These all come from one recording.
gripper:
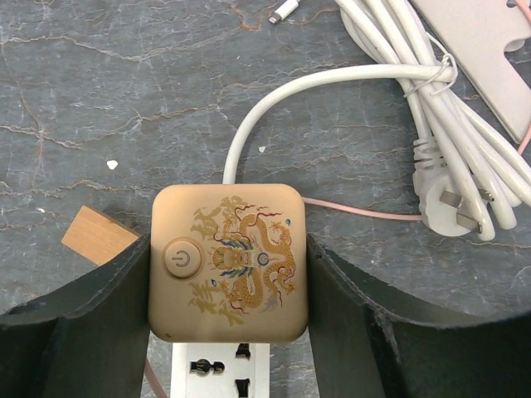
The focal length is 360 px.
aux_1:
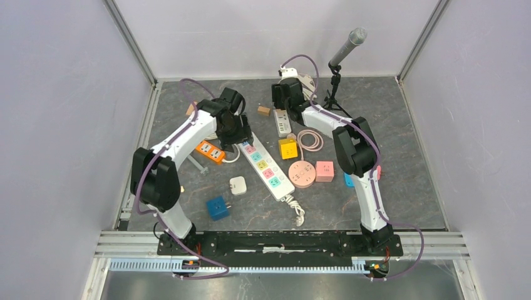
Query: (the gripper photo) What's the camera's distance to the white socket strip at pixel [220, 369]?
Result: Roughly 176 mm.
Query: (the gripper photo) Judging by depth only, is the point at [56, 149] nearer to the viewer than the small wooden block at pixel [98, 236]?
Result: Nope.
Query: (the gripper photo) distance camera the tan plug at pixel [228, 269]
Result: Roughly 121 mm.
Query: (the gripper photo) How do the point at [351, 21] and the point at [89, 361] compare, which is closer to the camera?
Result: The point at [89, 361].
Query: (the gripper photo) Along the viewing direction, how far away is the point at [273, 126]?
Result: Roughly 232 mm.
